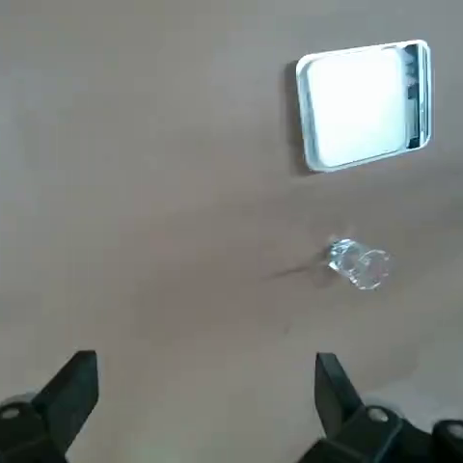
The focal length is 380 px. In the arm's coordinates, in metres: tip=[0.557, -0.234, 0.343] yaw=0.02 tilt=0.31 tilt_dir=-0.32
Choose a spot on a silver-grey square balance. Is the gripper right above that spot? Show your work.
Silver-grey square balance: at (365, 96)
Spot straight below the gripper: (147, 218)
Offset right in the image ≈ 0.284 m
Offset up in the image ≈ 0.150 m
Image right, in the arm's axes = (cos(yaw), sin(yaw)) = (cos(0.02), sin(0.02)) = (1.000, 0.020)
Image up, in the arm's axes = (-sin(yaw), cos(yaw)) = (-0.020, 1.000)
Move = offset right × image right + offset up × image up = 0.284 × (1.000, 0.020) + 0.150 × (-0.020, 1.000) = (0.281, 0.156) m
New position = tip + move = (0.557, -0.234) + (0.281, 0.156) = (0.838, -0.078) m
Distance to move = √(0.281² + 0.156²) = 0.321 m
Lined up (within 0.02 m)? 0.321 ≥ 0.02, so no
